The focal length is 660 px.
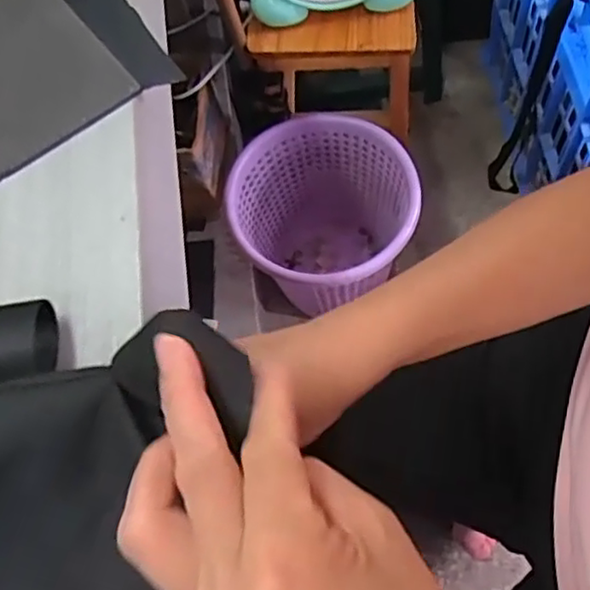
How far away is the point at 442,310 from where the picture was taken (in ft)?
1.072

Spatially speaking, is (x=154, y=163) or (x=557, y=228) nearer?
(x=557, y=228)

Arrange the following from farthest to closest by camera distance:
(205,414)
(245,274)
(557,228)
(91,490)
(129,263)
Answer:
(245,274) > (129,263) > (557,228) > (91,490) > (205,414)

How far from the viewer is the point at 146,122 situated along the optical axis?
1.626 ft

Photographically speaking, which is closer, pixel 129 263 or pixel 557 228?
pixel 557 228

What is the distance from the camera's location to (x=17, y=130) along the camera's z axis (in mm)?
471

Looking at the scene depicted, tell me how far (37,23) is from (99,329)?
247mm

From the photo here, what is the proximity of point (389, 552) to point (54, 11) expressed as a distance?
45.6cm

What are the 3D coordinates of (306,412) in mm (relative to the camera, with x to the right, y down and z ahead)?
(6, 52, 299)

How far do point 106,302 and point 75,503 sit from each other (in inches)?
6.31

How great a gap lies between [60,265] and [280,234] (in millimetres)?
741

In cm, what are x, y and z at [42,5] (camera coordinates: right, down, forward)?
(-18.5, -21.5, 50.1)

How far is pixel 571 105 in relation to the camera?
2.730 ft

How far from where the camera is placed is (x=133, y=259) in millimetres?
423

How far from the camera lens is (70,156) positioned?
1.480ft

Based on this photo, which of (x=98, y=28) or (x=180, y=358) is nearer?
(x=180, y=358)

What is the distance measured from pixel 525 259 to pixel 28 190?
12.50 inches

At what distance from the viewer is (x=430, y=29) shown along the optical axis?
4.251ft

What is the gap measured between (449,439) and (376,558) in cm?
30.8

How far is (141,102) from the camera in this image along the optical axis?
1.609 ft

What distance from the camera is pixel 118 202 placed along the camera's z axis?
0.436 metres

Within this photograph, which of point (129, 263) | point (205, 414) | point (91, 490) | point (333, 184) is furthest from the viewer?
point (333, 184)

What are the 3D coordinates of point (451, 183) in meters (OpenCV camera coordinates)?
(0.297, -0.211, 1.224)
